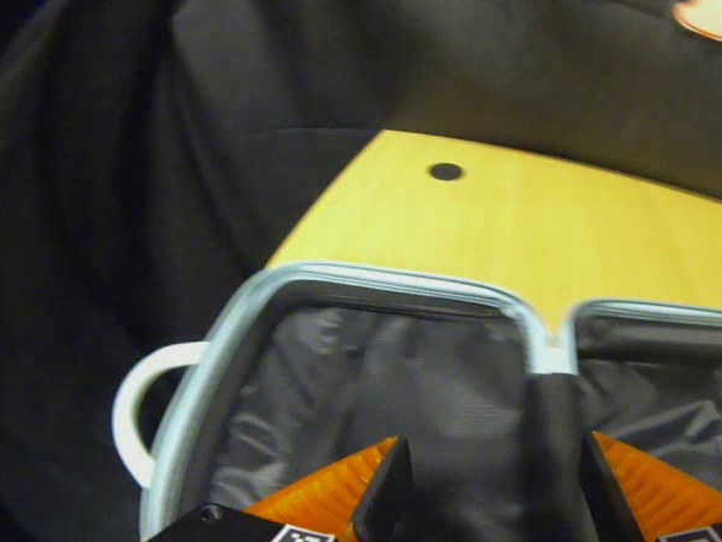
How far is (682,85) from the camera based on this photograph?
1.239 feet

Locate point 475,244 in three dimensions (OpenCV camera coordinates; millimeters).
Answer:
(129, -35, 427)

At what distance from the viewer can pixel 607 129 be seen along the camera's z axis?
491 millimetres

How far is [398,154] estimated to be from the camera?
0.60 meters

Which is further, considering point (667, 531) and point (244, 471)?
point (244, 471)

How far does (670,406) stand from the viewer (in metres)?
0.23

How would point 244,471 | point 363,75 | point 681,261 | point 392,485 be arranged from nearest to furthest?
point 392,485 < point 244,471 < point 681,261 < point 363,75

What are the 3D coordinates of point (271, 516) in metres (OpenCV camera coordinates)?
(-0.031, 0.071, 0.084)

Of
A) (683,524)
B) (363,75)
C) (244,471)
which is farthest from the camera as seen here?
(363,75)

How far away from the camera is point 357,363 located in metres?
0.28

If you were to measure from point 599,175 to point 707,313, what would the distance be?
40.5cm

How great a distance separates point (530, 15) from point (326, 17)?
0.31m

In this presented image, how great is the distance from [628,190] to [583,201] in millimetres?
120

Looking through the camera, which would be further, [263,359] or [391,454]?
[263,359]

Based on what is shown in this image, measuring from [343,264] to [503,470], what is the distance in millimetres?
206

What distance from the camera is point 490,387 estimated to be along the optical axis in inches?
9.44

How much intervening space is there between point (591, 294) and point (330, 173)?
1.766 ft

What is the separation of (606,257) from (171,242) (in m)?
0.76

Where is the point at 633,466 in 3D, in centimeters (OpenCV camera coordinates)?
(7.7, 7.0, 8.3)

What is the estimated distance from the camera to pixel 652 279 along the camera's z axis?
14.41 inches

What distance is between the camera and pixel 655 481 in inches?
2.82

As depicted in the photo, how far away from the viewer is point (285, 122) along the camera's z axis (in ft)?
2.16
